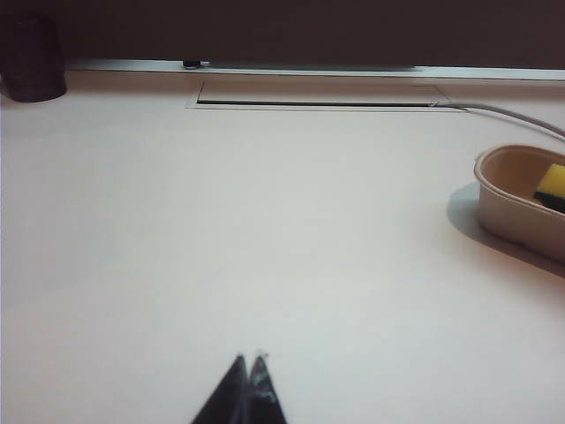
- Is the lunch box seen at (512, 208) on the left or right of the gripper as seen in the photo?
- right
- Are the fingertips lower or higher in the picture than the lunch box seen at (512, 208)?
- lower
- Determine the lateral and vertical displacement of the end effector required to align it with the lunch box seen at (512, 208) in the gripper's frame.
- right 17.7 centimetres; down 6.7 centimetres
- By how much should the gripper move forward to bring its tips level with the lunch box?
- 20.9 centimetres
